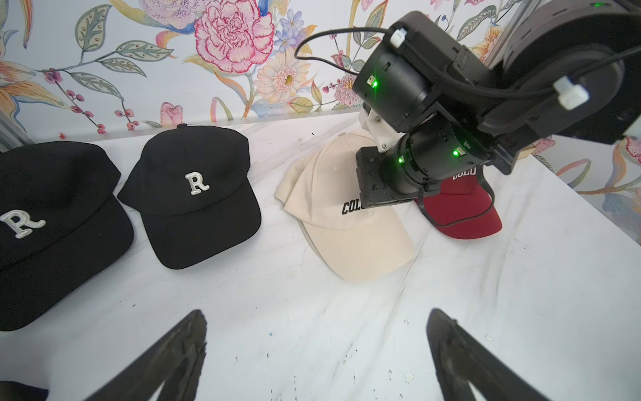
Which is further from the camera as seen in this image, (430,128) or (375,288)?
(375,288)

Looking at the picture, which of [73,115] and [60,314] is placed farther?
[73,115]

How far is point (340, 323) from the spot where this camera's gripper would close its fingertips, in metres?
0.246

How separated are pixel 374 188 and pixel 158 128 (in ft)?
1.703

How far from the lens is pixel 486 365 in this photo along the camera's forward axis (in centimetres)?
6.4

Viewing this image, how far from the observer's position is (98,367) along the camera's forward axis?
25.4 cm

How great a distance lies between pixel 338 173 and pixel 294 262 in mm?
151

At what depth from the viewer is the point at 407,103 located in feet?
0.568

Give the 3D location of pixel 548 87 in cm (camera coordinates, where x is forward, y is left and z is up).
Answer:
(12.1, -12.4, 5.4)

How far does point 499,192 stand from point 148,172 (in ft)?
2.248

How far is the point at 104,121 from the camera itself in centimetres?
47.6

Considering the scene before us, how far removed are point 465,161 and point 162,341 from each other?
206 mm

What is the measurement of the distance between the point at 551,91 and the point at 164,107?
0.609m

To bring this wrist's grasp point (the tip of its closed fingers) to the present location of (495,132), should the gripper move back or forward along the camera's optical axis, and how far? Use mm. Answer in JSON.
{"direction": "forward", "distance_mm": 49}

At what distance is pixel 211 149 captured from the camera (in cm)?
35.7

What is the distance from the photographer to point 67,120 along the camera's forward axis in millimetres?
452

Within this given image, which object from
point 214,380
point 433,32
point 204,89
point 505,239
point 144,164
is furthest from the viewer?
point 204,89

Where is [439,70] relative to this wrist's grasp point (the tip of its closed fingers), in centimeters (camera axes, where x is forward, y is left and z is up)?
(6.1, -8.5, 13.2)

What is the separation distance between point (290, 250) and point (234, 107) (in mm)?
374

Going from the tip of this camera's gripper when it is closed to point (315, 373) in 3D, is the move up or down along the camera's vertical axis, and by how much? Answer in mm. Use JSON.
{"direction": "down", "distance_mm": 154}

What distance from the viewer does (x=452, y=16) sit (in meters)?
0.582

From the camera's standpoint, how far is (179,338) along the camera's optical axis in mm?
78

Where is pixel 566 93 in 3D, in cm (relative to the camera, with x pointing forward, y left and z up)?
(11.4, -12.7, 4.9)

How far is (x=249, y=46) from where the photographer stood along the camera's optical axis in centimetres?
47.3

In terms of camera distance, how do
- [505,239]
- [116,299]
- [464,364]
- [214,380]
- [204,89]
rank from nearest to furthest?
1. [464,364]
2. [214,380]
3. [116,299]
4. [505,239]
5. [204,89]

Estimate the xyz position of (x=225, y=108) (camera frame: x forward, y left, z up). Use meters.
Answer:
(0.542, 0.222, 0.195)

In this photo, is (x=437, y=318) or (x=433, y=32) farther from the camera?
(x=433, y=32)
